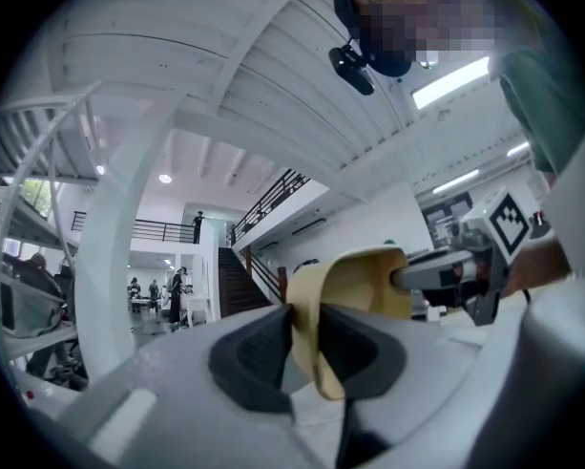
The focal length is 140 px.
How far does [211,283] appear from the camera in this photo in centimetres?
233.0

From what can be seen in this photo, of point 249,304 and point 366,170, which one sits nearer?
point 366,170

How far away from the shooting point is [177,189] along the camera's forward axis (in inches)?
199.53

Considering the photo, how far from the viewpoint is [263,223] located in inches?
153.36

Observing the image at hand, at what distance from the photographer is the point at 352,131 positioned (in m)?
1.512

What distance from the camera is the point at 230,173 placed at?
18.702 ft

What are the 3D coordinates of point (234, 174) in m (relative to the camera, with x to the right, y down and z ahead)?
(-2.484, -2.556, 5.683)

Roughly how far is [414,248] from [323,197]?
205.6 cm

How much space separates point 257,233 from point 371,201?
316.6cm

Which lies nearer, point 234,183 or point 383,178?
point 383,178

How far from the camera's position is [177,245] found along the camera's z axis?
15.082ft

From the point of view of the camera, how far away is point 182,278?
3.239 metres

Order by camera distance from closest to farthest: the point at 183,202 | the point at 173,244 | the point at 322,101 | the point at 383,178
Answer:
the point at 322,101 < the point at 383,178 < the point at 173,244 < the point at 183,202

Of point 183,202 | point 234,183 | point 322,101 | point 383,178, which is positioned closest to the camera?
point 322,101

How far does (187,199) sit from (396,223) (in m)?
7.209

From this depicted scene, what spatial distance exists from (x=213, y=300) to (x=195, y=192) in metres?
5.331

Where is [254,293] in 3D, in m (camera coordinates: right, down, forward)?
(-0.990, 1.526, 3.518)

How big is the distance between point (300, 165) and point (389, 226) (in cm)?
225.8

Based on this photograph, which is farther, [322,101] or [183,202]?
[183,202]

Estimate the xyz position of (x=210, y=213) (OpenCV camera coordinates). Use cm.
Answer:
(-394.4, -101.0, 642.0)

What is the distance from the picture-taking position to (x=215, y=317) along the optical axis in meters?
2.047

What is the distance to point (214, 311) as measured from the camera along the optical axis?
6.853 feet

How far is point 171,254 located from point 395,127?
6910mm
